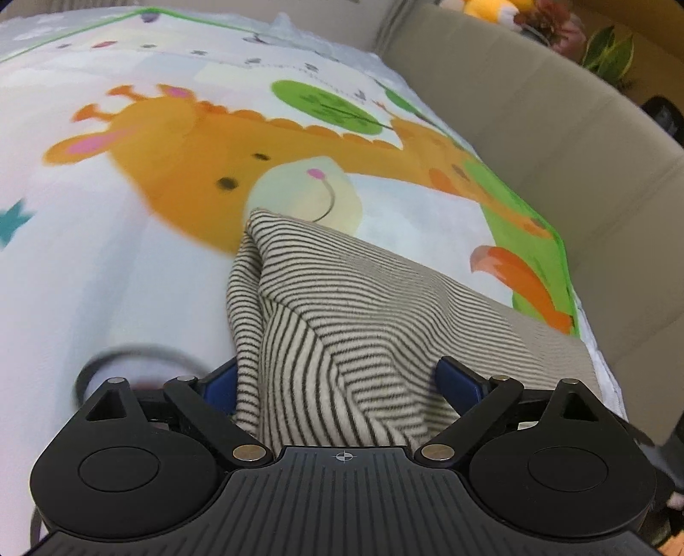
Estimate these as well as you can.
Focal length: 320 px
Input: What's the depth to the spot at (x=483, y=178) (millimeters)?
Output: 480 mm
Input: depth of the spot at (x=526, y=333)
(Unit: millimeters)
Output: 192 mm
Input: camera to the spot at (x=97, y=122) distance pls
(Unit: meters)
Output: 0.189 m
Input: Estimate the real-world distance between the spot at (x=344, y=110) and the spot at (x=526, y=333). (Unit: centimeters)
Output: 36.2 cm
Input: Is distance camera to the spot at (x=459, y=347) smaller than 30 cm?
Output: yes
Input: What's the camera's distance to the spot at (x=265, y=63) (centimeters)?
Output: 41.2 cm
